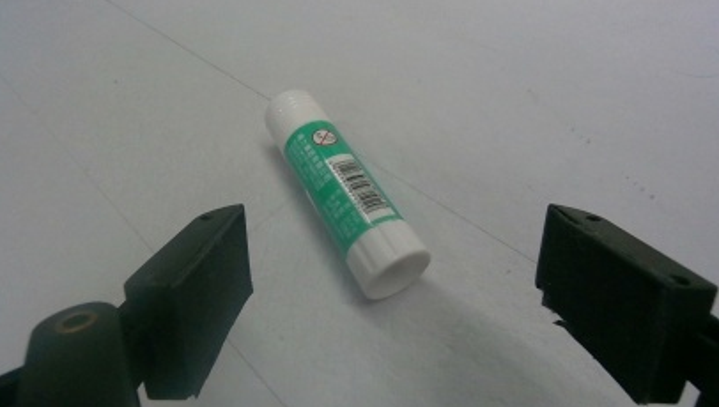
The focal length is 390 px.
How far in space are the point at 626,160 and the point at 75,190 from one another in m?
0.251

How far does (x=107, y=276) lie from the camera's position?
151mm

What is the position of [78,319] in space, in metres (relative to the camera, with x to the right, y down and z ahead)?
(-0.044, 0.018, 0.060)

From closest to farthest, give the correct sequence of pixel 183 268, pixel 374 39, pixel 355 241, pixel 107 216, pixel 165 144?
pixel 183 268, pixel 355 241, pixel 107 216, pixel 165 144, pixel 374 39

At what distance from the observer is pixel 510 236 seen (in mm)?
148

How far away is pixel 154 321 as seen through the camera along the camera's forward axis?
0.064 m

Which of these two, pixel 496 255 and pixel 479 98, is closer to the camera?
pixel 496 255

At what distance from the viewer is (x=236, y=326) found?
135 mm

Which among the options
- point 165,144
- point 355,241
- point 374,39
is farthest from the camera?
point 374,39

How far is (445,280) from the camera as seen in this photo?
0.458 ft

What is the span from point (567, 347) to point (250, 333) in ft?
0.346

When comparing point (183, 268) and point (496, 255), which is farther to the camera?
point (496, 255)

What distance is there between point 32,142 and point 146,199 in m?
0.088

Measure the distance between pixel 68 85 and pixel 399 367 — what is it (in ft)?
0.831

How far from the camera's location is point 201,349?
0.234ft

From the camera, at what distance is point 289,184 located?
172mm

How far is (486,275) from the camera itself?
5.50 inches

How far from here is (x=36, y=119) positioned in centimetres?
21.5

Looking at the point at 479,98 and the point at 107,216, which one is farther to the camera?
the point at 479,98

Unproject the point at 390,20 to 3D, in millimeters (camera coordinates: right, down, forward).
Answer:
(20, -119, 249)

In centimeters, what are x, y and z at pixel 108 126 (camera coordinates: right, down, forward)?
(-13.5, -4.2, 20.6)

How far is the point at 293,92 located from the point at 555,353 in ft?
0.465

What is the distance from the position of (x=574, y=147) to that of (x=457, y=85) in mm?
66
